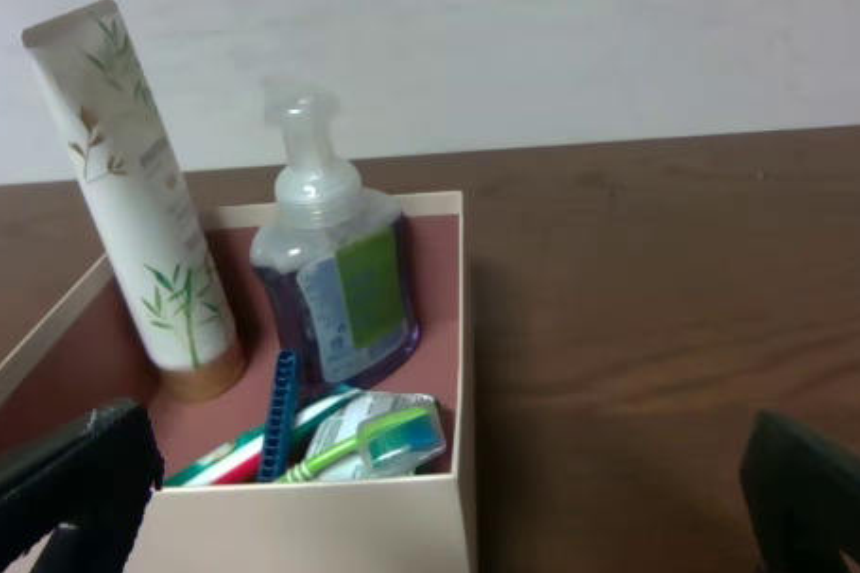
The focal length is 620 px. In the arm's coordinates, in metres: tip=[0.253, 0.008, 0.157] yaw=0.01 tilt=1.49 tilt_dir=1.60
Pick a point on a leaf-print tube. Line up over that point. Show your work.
Leaf-print tube: pixel (82, 48)
Spot straight below the gripper: below the image
Offset right in the image ≈ -0.150 m
Offset up in the image ≈ 0.197 m
Image right, in the arm's axes = (cos(yaw), sin(yaw)) = (cos(0.01), sin(0.01)) = (1.000, 0.010)
Image up, in the arm's axes = (-sin(yaw), cos(yaw)) = (-0.010, 1.000)
Move = offset right × image right + offset up × image up = -0.150 × (1.000, 0.010) + 0.197 × (-0.010, 1.000) = (-0.152, 0.196) m
Goal = tip + move = (0.253, 0.008) + (-0.152, 0.196) = (0.101, 0.204) m
Distance to move = √((-0.152)² + 0.196²) = 0.248 m
Lined up before moving (within 0.02 m)? 0.248 ≥ 0.02, so no
